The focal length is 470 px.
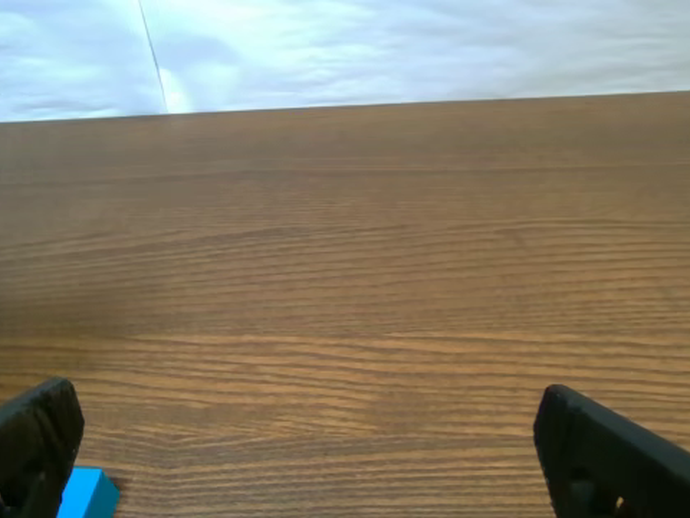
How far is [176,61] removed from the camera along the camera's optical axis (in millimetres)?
572

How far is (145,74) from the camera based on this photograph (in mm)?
582

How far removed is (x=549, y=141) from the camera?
51.9 centimetres

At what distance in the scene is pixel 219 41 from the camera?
0.558m

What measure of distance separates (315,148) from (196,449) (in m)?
0.359

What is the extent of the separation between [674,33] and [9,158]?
789 millimetres

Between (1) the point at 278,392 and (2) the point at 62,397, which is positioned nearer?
(2) the point at 62,397

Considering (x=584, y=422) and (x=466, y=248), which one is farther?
(x=466, y=248)

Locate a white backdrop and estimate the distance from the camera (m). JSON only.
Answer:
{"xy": [424, 51], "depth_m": 0.572}

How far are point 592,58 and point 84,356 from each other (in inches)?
24.62

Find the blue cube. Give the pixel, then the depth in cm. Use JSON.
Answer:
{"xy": [86, 494], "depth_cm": 20.7}

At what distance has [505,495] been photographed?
0.236 meters

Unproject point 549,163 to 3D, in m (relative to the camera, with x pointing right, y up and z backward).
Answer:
(0.202, 0.095, -0.484)

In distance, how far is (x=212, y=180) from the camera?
0.480m

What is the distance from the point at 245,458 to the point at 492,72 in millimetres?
532

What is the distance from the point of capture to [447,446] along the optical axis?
0.255 m

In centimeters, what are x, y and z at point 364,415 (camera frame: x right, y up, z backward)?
(1.1, -8.9, -27.0)

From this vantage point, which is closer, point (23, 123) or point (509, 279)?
point (509, 279)

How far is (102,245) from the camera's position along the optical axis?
1.315ft
